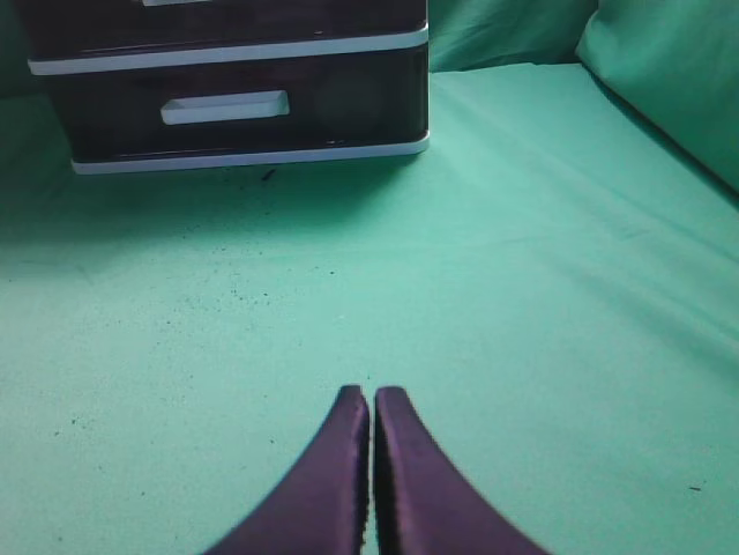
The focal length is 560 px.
Please report the distance between the lens and the point at (270, 278).
a) 0.38m b) 0.80m
a
depth of the point at (699, 528)
a) 0.24m b) 0.36m
a
Is the point at (358, 341) more in the foreground than the point at (49, 180)?
a) Yes b) No
a
Compute the depth of the point at (91, 183) in camera coordinates.
a) 0.75m b) 0.51m
b
Depth of the point at (207, 383) from the viewer?
a) 0.32m b) 0.17m c) 0.59m
a
Determine the distance from the point at (270, 278) to the point at (699, 528).
a) 0.27m b) 0.50m c) 1.73m d) 0.93m
a
Determine whether the point at (147, 208) is located at a distance greater than 0.2m from the camera.
a) Yes b) No
a
